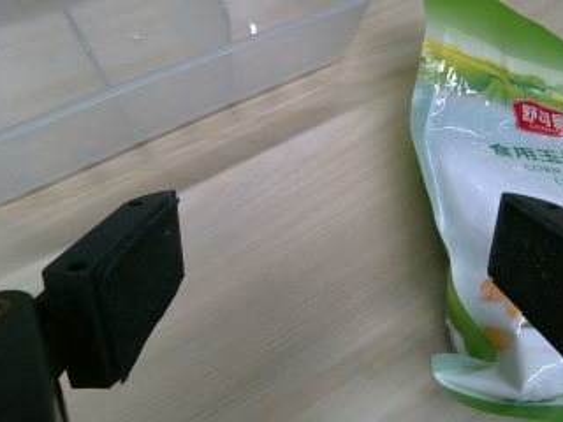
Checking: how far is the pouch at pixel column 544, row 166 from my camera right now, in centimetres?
Roughly 17.2 centimetres from the viewpoint.
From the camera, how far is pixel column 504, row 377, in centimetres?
It's about 14.1 centimetres away.
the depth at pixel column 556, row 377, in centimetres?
The depth is 13.7 centimetres.
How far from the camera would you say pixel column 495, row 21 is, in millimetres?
Looks like 194 millimetres.
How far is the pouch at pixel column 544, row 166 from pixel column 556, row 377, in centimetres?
That's roughly 9.4 centimetres.
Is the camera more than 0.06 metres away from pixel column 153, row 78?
yes
